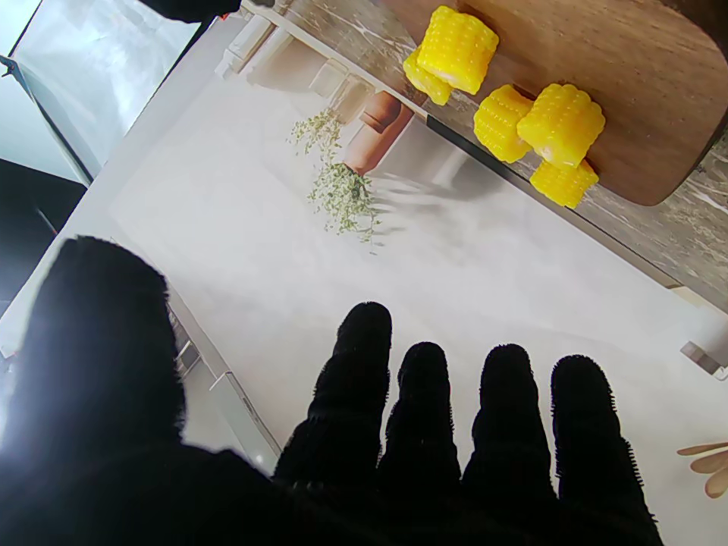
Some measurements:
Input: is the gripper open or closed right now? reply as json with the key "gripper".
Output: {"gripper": "open"}
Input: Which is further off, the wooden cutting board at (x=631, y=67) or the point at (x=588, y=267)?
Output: point at (x=588, y=267)
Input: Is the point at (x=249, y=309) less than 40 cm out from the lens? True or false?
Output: false
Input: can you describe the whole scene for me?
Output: a black hand-shaped gripper reaches in from the bottom over a mostly white surface printed with a kitchen-like picture, including a plant in a vase. at the top right, several chunks of yellow corn sit on and beside a brown wooden board. there's some shiny, pale material over at the top left.
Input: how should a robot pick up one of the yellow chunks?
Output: gently, gripping it by its sides
